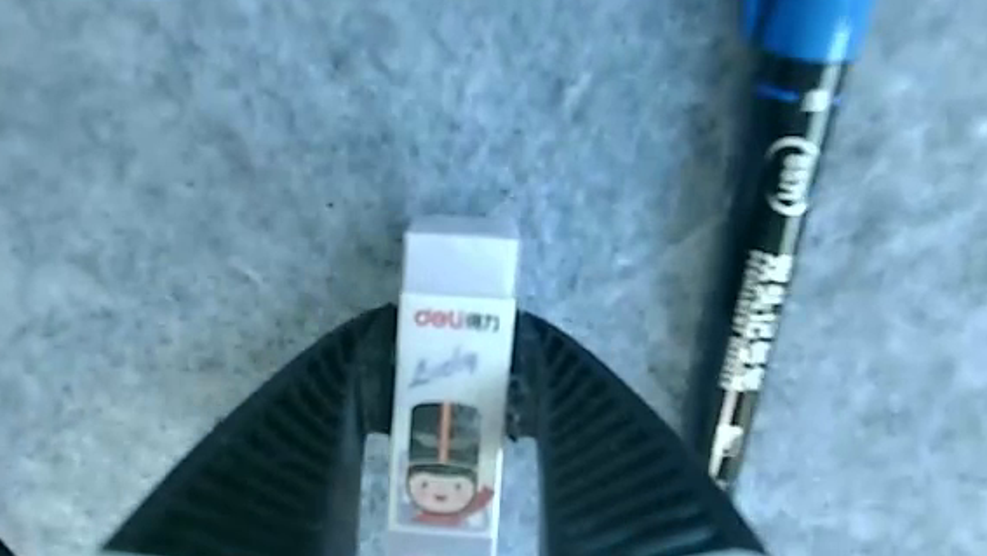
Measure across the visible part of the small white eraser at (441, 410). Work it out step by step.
Real size ~ 1.6 cm
Endpoints: (392, 407), (505, 416)
Apparent size = sqrt((505 - 392)**2 + (416 - 407)**2) = 113 px
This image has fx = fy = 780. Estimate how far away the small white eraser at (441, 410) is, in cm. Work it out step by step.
Depth = focal length * real size / apparent size = 780 * 1.6 / 113 = 11.0 cm
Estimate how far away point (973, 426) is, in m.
0.135
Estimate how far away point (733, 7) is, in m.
0.107
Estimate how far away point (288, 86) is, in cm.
11.4
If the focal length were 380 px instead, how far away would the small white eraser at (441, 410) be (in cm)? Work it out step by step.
Depth = focal length * real size / apparent size = 380 * 1.6 / 113 = 5.4 cm
